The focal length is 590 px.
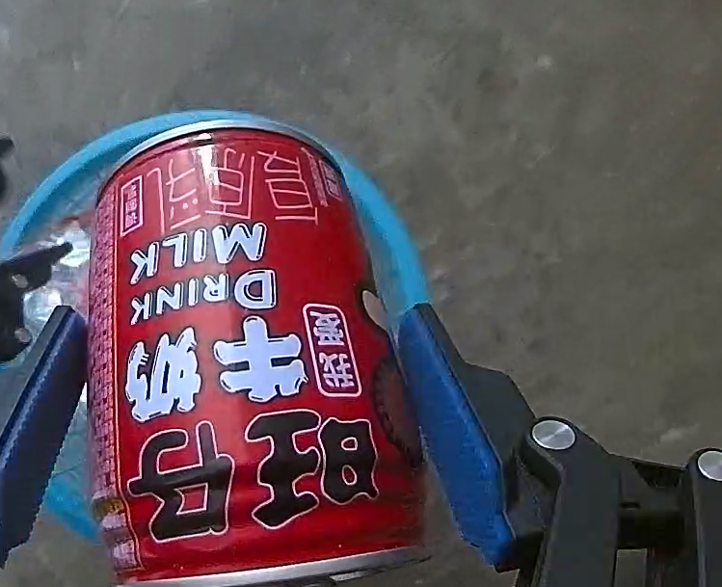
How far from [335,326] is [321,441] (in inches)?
0.81

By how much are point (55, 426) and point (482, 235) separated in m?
0.449

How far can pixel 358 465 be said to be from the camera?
95 mm

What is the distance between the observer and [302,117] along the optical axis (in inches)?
19.30

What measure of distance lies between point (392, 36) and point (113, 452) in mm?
504

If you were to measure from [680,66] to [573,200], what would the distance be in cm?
24.1

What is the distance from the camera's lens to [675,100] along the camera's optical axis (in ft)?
1.871

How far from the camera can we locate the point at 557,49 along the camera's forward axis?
21.60 inches

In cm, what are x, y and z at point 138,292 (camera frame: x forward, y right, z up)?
(10.0, -3.9, -0.1)

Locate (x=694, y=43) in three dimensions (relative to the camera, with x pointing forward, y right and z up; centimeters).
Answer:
(59.1, 41.6, 26.6)

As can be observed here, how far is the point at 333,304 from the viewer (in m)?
0.105

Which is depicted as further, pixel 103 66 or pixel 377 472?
pixel 103 66

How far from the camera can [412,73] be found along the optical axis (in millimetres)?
515

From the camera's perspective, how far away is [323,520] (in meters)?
0.090

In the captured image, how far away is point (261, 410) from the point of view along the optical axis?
92 millimetres

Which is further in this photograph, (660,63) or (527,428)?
(660,63)
